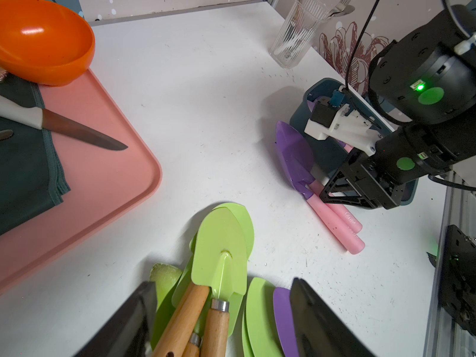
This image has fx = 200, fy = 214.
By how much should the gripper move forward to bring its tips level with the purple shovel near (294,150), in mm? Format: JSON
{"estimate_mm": 255}
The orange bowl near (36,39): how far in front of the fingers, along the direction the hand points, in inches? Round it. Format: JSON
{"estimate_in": 9}
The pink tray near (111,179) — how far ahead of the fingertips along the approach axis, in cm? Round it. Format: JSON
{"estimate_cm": 15}
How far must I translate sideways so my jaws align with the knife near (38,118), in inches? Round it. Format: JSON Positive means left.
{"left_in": 9}
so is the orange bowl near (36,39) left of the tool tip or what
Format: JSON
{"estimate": true}
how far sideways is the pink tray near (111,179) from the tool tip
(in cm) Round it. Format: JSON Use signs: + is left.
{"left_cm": 14}
